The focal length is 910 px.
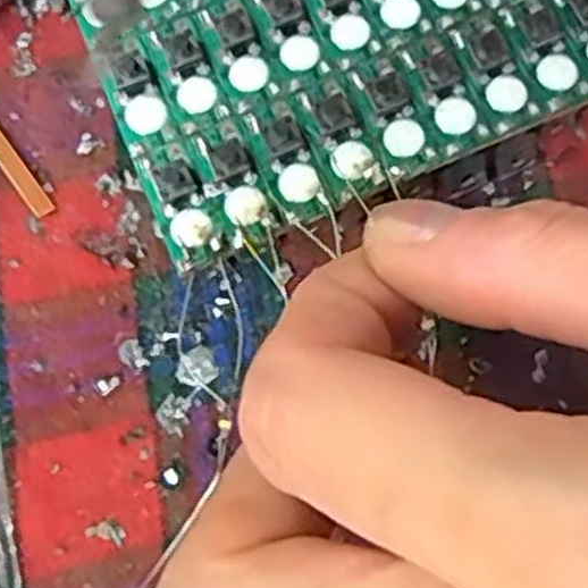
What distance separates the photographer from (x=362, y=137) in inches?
5.92

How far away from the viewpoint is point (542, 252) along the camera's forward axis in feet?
0.352

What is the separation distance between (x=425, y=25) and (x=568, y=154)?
0.115 ft

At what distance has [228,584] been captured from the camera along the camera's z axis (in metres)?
0.102

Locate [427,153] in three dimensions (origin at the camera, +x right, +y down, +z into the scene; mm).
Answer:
(22, -23, 149)

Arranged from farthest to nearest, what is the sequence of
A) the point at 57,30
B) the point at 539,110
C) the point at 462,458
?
the point at 57,30, the point at 539,110, the point at 462,458

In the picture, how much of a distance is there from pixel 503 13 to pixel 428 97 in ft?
0.068

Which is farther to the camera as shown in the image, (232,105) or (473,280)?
(232,105)

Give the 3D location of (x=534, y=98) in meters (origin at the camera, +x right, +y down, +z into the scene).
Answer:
(0.040, -0.033, 0.149)

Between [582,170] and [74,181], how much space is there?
0.304 feet

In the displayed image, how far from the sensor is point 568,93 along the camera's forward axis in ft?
0.488

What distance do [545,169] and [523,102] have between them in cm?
1.7

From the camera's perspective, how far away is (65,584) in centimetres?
15.3

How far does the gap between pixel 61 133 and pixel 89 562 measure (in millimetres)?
77

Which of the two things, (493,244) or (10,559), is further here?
(10,559)

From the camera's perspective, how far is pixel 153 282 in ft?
0.535

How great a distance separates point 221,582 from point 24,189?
0.306 ft

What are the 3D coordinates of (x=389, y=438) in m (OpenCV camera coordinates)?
(0.010, 0.014, 0.091)

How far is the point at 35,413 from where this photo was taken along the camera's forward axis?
0.160 metres

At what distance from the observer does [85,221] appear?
16.7cm

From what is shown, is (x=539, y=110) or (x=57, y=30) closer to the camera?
(x=539, y=110)

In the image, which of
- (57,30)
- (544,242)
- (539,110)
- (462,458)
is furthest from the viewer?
(57,30)

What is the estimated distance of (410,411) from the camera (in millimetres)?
92
